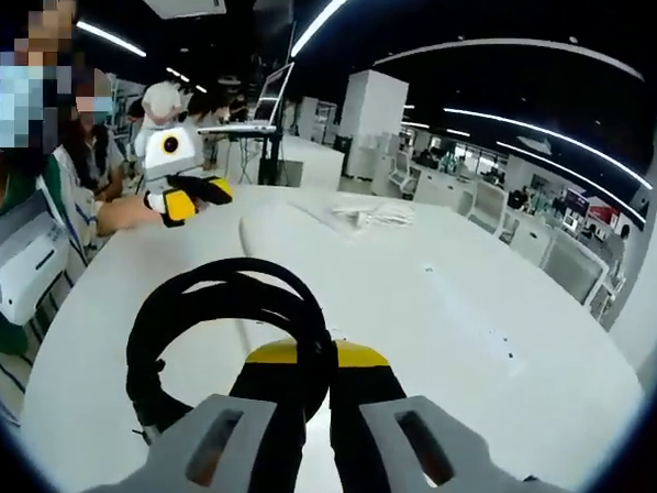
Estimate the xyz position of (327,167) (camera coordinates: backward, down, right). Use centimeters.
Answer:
(-220.7, -77.6, -0.2)

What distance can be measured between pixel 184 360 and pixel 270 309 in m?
0.156

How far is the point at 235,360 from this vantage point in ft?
0.635

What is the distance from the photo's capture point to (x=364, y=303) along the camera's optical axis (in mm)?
310

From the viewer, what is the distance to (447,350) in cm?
24.7

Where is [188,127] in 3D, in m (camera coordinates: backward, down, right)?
(-0.260, -0.173, -0.203)

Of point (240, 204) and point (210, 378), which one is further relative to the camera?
point (240, 204)

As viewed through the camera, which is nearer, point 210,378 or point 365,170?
point 210,378

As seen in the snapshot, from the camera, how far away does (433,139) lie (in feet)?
14.805

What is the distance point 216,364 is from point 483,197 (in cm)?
247.7

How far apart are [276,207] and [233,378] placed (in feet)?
1.457

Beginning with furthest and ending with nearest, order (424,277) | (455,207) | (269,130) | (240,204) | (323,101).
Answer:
(323,101) > (455,207) > (269,130) > (240,204) > (424,277)

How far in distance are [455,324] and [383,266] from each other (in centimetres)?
16.4

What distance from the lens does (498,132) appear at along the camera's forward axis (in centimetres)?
348.0

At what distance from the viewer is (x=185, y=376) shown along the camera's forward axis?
15.9 cm

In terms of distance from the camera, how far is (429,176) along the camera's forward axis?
9.049 feet

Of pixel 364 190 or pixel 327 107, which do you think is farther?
pixel 327 107

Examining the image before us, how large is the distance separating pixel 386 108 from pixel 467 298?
4.976 m

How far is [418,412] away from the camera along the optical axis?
54mm

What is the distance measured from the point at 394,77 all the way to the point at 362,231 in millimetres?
5164

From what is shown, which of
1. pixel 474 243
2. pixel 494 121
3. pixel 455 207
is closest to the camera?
pixel 474 243

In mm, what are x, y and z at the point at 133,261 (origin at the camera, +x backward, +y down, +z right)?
(-268, 26, -304)

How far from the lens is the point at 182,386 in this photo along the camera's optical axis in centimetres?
14.9
